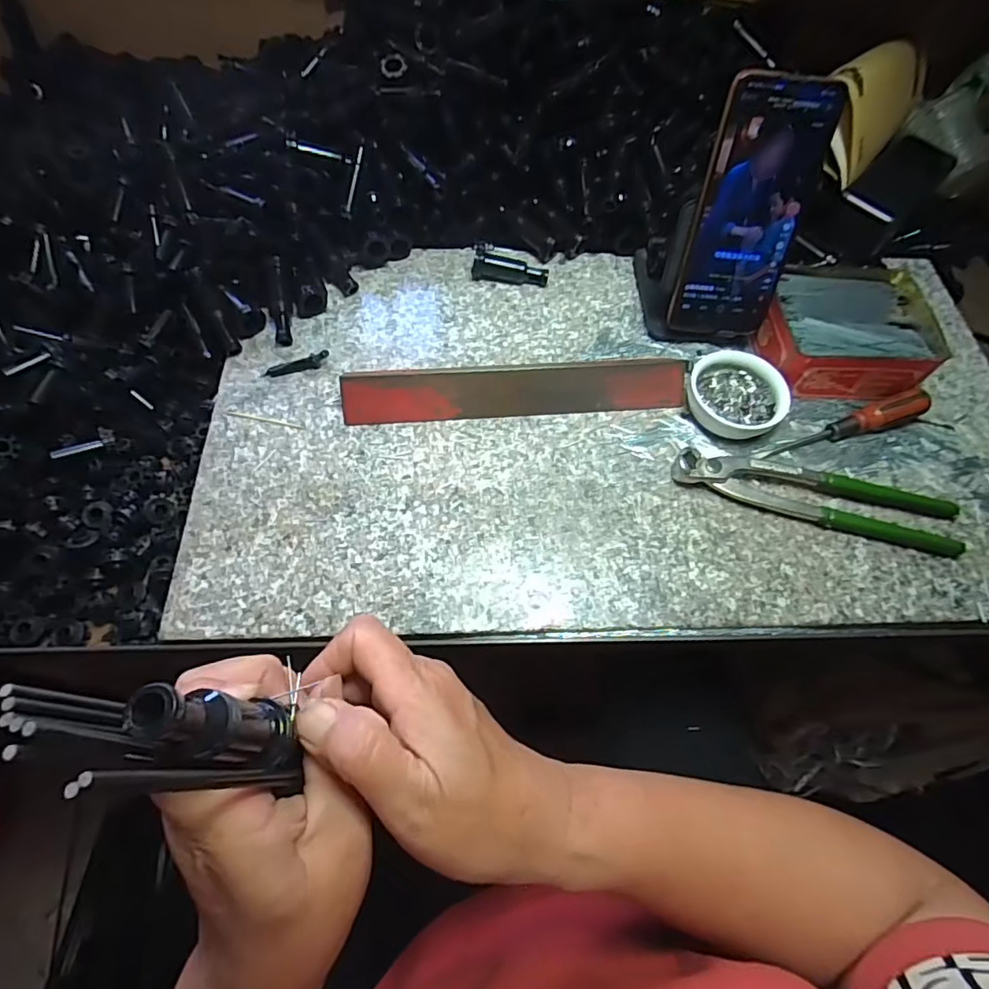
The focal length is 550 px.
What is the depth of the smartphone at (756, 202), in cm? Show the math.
Edges: (795, 73), (707, 335)
Real size across the line of sight ~ 20.0 cm
Size in the image = sqrt((795 - 707)**2 + (335 - 73)**2) = 276 px
Distance = focal length * real size / size in the image = 550 * 20.0 / 276 = 39.9 cm
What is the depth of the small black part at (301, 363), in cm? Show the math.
Edges: (264, 375), (328, 356)
Real size across the line of sight ~ 5.1 cm
Size in the image = sqrt((328 - 264)**2 + (375 - 356)**2) = 67 px
Distance = focal length * real size / size in the image = 550 * 5.1 / 67 = 41.9 cm
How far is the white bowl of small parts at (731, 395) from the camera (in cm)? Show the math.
Edges: (686, 395), (791, 395)
Real size across the line of sight ~ 8.0 cm
Size in the image = 791 - 686 = 105 px
Distance = focal length * real size / size in the image = 550 * 8.0 / 105 = 41.9 cm
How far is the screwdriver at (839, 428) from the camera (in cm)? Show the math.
Edges: (757, 455), (931, 399)
Real size across the line of sight ~ 13.9 cm
Size in the image = sqrt((931 - 757)**2 + (455 - 399)**2) = 183 px
Distance = focal length * real size / size in the image = 550 * 13.9 / 183 = 41.8 cm
